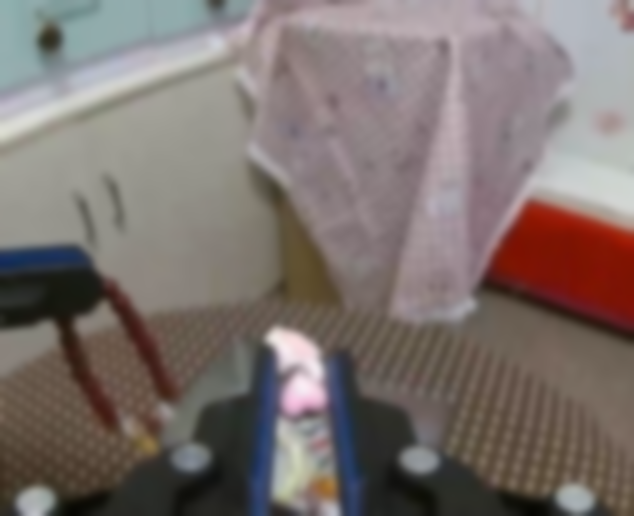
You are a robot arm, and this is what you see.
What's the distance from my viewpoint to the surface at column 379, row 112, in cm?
96.3

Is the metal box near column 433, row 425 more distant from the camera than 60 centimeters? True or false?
False

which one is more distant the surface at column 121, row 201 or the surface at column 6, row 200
surface at column 121, row 201

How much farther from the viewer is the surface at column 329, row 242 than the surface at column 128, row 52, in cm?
28.3

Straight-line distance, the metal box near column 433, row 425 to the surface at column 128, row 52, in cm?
91.4

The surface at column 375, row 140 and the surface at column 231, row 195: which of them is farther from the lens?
surface at column 231, row 195

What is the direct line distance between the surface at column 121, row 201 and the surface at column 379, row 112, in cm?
52.6

